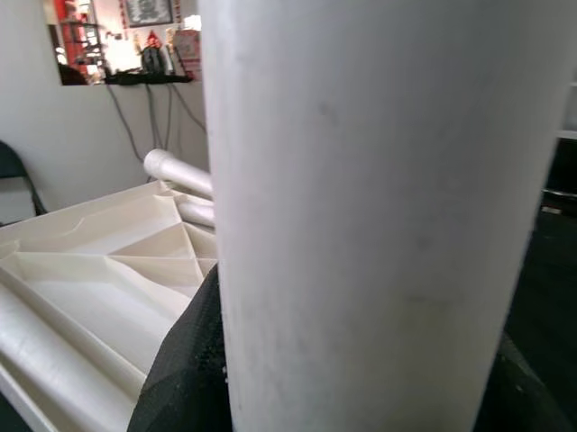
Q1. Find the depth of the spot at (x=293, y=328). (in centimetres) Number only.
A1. 5

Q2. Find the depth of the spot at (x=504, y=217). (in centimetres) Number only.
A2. 5

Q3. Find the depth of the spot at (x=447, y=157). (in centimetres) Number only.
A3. 4

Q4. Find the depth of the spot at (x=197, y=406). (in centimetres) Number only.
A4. 6

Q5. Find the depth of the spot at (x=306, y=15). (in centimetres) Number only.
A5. 4

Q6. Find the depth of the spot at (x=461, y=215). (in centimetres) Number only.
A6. 5

